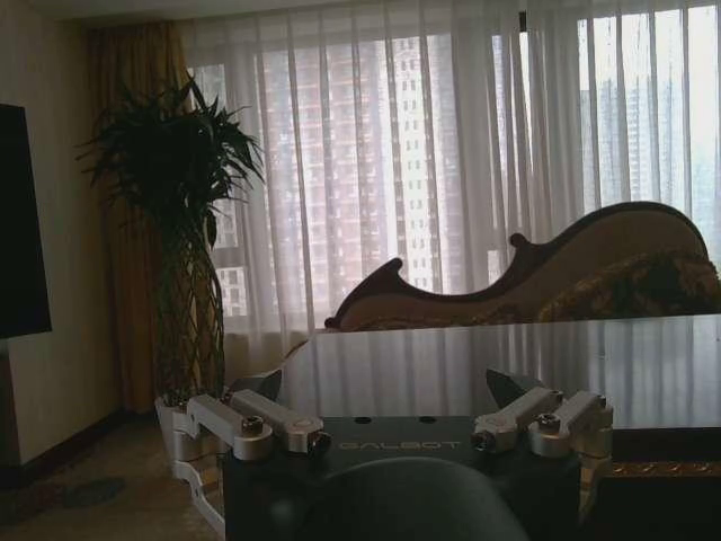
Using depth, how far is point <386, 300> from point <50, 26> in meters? 2.22
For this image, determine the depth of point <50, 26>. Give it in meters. 2.27
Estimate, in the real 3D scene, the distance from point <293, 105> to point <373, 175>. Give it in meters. 0.62
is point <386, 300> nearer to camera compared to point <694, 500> Nope
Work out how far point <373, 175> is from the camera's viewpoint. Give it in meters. 2.60
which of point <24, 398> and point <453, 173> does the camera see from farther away point <453, 173>
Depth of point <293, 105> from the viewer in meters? 2.59
